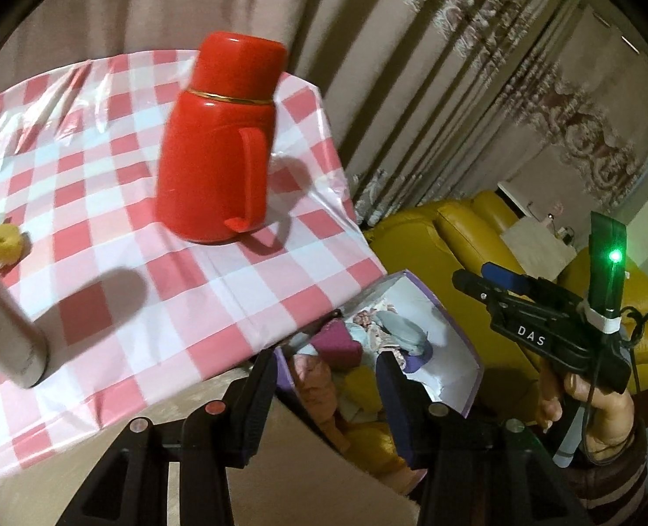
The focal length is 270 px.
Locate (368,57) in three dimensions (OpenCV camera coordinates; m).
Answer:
(0.114, -0.540, 0.543)

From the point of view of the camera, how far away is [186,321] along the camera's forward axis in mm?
224

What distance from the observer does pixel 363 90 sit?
0.615 metres

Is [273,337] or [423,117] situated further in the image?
[423,117]

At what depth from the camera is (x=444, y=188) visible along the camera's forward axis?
1.606 meters

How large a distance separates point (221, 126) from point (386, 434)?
1.289 ft

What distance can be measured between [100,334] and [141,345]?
0.045 meters

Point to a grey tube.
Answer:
[6,330]

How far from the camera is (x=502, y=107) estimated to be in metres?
1.129

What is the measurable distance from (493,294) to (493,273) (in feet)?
0.222

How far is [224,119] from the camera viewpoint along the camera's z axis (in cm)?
19.8

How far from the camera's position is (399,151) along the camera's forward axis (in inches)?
39.40

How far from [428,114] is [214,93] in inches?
37.05

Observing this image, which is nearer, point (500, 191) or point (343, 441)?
point (343, 441)

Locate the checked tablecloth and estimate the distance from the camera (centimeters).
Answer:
(124, 256), 23.5 centimeters

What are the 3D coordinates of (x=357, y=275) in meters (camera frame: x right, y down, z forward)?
(0.045, 0.017, 0.359)

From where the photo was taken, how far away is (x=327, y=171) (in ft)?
1.385

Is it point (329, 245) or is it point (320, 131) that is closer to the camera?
point (329, 245)

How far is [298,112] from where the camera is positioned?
40.9 centimetres
